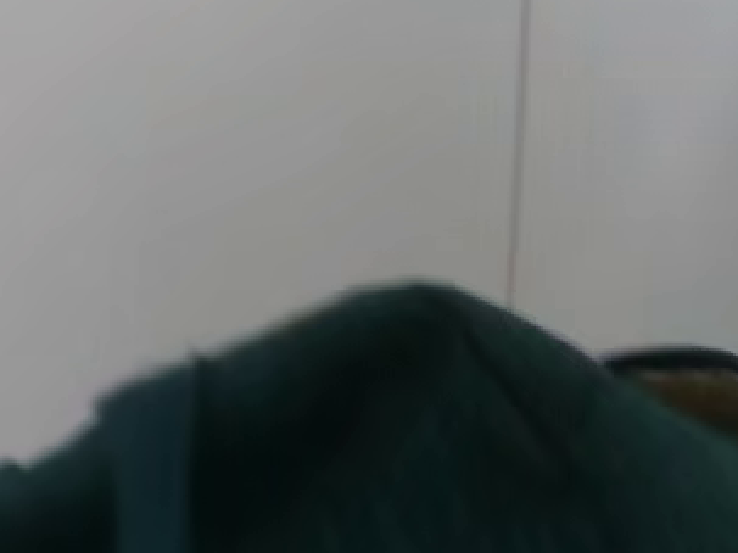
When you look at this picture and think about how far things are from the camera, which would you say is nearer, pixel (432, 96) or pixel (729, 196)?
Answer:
pixel (432, 96)
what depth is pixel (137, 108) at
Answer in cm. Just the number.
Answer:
56.7
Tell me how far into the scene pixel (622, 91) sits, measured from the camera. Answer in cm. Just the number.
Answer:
80.0
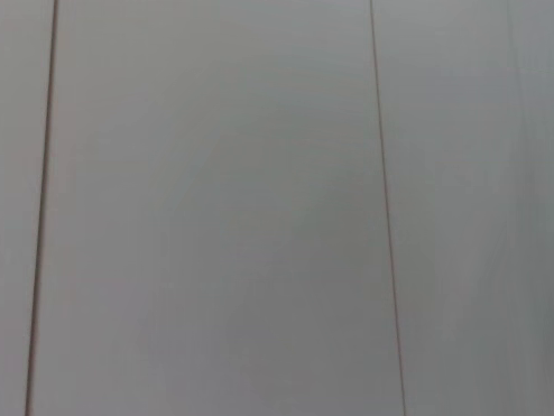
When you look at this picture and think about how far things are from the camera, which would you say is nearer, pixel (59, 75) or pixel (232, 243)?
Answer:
pixel (59, 75)
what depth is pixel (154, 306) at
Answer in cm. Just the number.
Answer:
48.7
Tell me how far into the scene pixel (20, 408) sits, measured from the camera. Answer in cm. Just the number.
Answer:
41.0
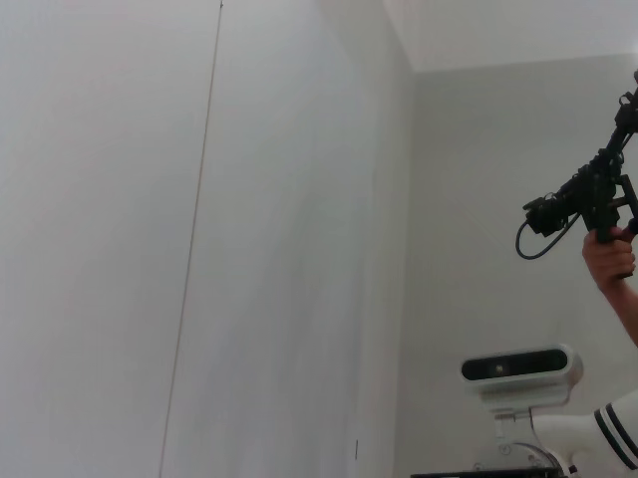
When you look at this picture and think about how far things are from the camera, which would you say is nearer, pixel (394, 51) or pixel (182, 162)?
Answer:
pixel (182, 162)
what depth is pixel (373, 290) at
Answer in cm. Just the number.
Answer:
144.3
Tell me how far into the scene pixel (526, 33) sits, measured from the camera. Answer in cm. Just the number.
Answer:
178.9
